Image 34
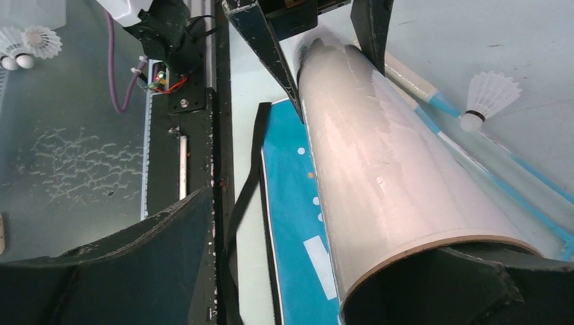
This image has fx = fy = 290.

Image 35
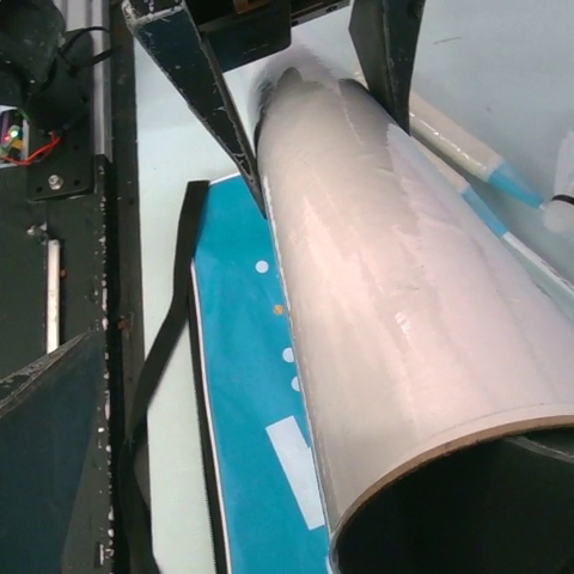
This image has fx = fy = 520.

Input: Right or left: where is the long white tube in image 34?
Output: right
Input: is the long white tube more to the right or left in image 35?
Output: right
